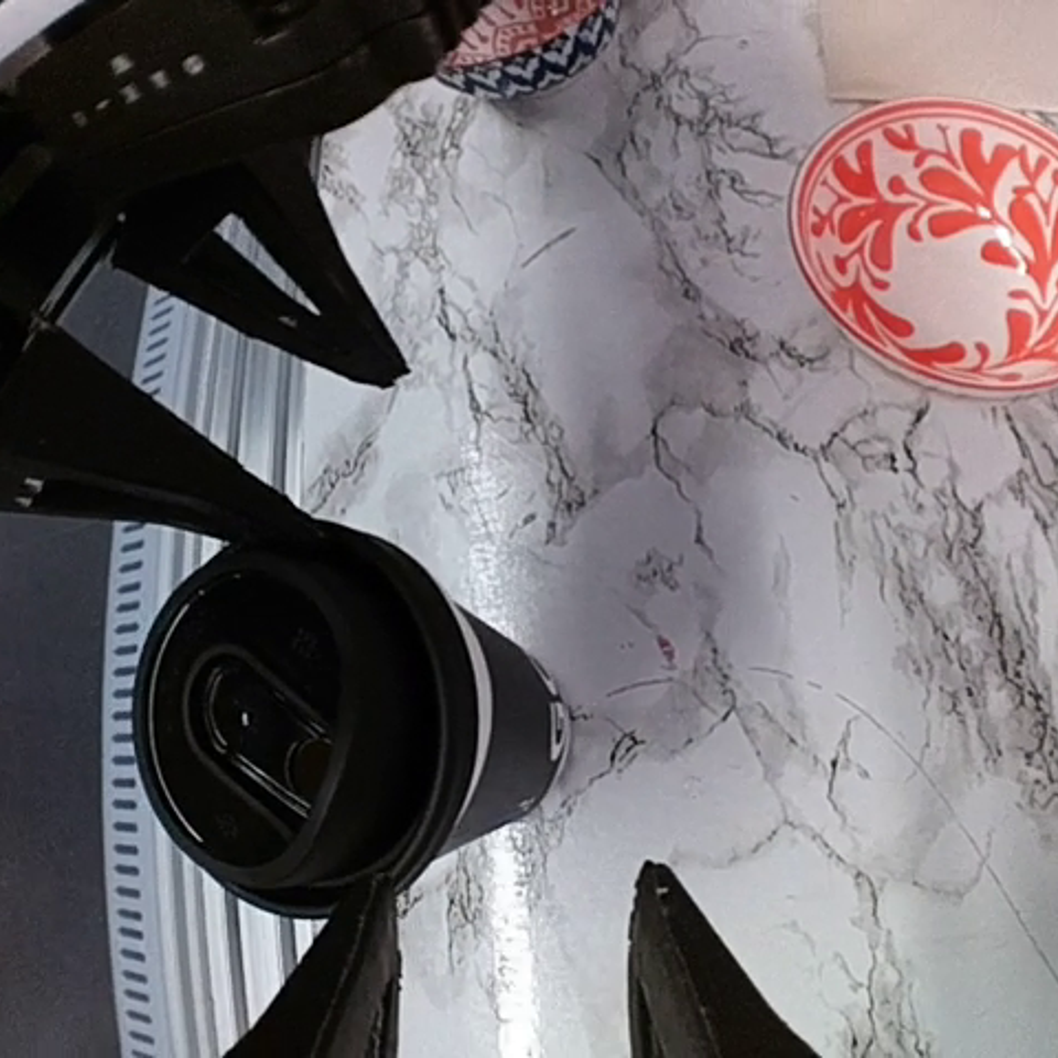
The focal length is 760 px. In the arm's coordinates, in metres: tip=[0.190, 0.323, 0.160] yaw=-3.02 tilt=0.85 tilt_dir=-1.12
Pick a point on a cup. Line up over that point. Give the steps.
Cup: pixel (402, 748)
Where the gripper would land: (670, 831)
Error right in the image ≈ -0.033 m
Error up in the image ≈ 0.024 m
Image right, in the arm's axes = (cos(yaw), sin(yaw)) = (cos(-3.02), sin(-3.02)) = (-0.993, -0.121)
Image up, in the arm's axes = (-sin(yaw), cos(yaw)) = (0.121, -0.993)
Move = error right * image right + error up * image up = -0.033 * (-0.993, -0.121) + 0.024 * (0.121, -0.993) = (0.036, -0.020) m
Target = tip + move = (0.190, 0.323) + (0.036, -0.020) = (0.226, 0.303) m
Distance to move = sqrt(0.036^2 + (-0.020)^2) = 0.041 m
Lined up before moving (within 0.02 m)? 0.041 >= 0.02, so no
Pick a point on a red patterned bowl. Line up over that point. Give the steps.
Red patterned bowl: pixel (959, 241)
Where the gripper would land: (670, 831)
Error right in the image ≈ 0.129 m
Error up in the image ≈ 0.189 m
Image right, in the arm's axes = (cos(yaw), sin(yaw)) = (cos(-3.02), sin(-3.02)) = (-0.993, -0.121)
Image up, in the arm's axes = (-sin(yaw), cos(yaw)) = (0.121, -0.993)
Move = error right * image right + error up * image up = 0.129 * (-0.993, -0.121) + 0.189 * (0.121, -0.993) = (-0.105, -0.203) m
Target = tip + move = (0.190, 0.323) + (-0.105, -0.203) = (0.085, 0.120) m
Distance to move = sqrt((-0.105)^2 + (-0.203)^2) = 0.229 m
Lined up before moving (within 0.02 m)? 0.229 >= 0.02, so no
